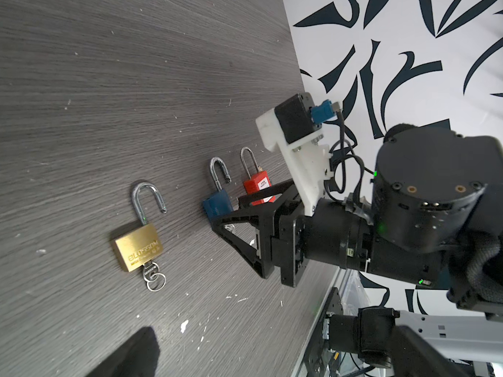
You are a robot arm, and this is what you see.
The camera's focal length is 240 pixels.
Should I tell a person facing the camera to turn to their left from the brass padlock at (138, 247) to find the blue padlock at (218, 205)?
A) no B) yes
B
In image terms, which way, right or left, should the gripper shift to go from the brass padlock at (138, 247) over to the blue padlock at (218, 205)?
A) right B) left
A
